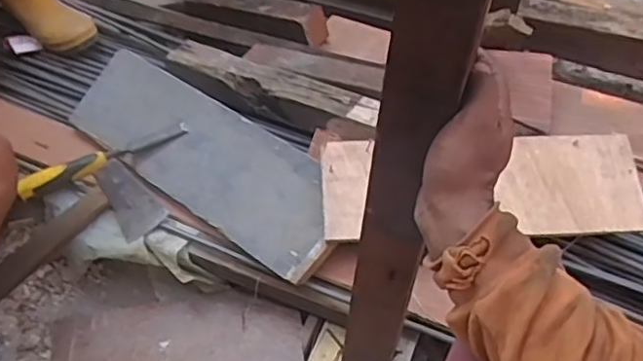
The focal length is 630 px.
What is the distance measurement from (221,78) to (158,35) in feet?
0.907

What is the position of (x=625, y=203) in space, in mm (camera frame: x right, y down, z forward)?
(375, 29, 785)

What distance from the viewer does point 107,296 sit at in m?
0.893

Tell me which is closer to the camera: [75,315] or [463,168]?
[463,168]

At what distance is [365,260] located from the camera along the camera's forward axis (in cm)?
55.9

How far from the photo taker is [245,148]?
86.4 cm

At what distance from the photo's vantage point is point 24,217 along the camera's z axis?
0.942m

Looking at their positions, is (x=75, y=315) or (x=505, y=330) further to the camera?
(x=75, y=315)

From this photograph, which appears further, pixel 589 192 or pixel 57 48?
pixel 57 48

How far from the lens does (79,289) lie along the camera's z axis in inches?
35.13

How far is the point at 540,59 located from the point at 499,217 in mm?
706

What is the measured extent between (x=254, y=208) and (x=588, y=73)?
2.581 ft

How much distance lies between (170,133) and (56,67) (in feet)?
1.054

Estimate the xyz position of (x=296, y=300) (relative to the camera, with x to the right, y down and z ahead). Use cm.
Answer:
(-3.1, 14.9, 78.2)

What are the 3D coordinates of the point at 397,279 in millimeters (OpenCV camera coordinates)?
(68, 89, 566)

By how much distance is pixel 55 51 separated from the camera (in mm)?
1082

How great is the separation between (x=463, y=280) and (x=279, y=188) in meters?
0.451

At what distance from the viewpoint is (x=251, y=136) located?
0.876 m

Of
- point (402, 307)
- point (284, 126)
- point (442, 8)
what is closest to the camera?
point (442, 8)

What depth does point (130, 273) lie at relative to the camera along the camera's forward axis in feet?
2.975

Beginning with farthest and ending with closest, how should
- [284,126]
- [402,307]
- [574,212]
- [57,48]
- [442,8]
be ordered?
1. [57,48]
2. [284,126]
3. [574,212]
4. [402,307]
5. [442,8]

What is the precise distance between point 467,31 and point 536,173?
45.9 cm

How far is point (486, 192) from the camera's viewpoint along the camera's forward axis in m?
0.413
